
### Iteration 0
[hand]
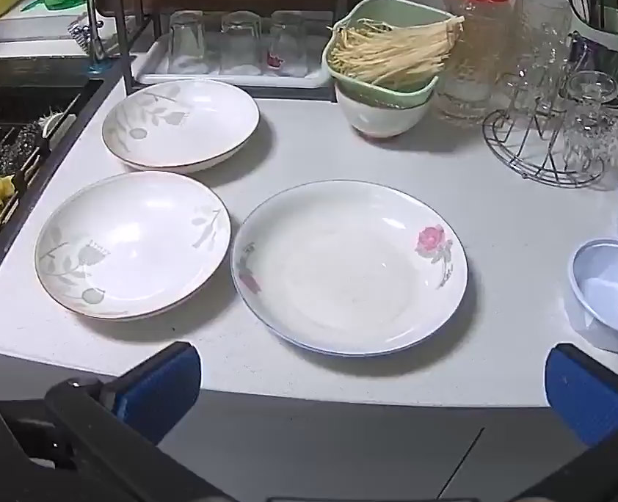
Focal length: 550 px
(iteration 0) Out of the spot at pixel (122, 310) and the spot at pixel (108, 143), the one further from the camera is the spot at pixel (108, 143).

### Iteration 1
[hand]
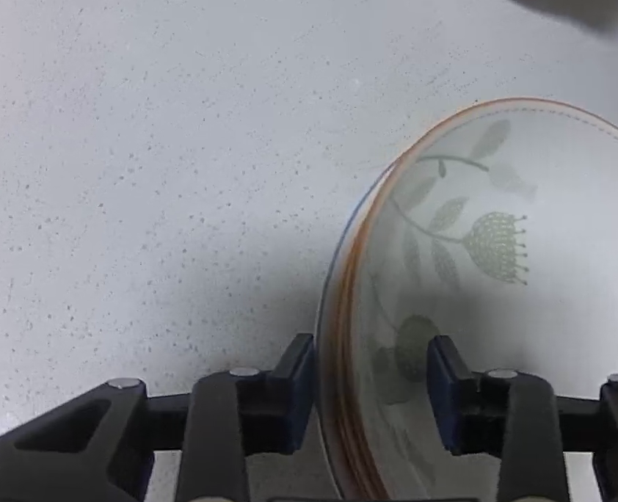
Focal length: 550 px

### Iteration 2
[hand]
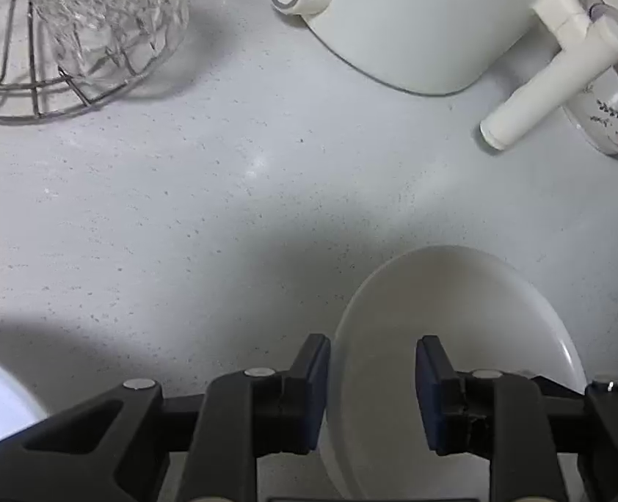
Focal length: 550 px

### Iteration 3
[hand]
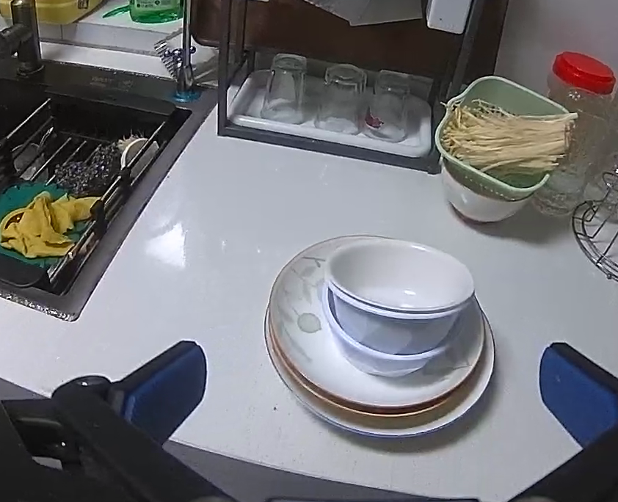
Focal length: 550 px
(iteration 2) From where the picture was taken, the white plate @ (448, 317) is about twenty-one centimetres away.
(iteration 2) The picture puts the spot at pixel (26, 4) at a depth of twenty-five centimetres.
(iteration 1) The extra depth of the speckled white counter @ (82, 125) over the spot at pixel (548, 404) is ten centimetres.
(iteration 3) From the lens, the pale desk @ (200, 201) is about sixty-two centimetres away.
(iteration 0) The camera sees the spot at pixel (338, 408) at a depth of forty-two centimetres.
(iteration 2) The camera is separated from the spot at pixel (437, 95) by thirty-six centimetres.
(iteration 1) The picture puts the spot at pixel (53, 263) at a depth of seventeen centimetres.
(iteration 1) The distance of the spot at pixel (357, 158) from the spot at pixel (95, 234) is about eleven centimetres.
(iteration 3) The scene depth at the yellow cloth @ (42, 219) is sixty-three centimetres.
